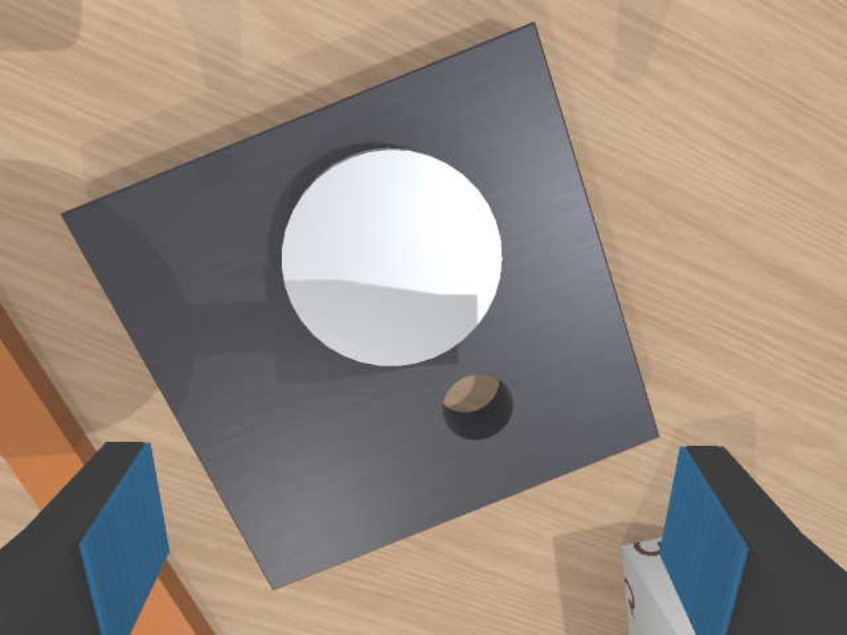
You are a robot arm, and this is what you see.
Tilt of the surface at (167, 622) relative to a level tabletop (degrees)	0 degrees
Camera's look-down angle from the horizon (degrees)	72 degrees
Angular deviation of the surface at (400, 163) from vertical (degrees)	90 degrees
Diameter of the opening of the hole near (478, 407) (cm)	2 cm
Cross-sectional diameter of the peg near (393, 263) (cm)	5 cm
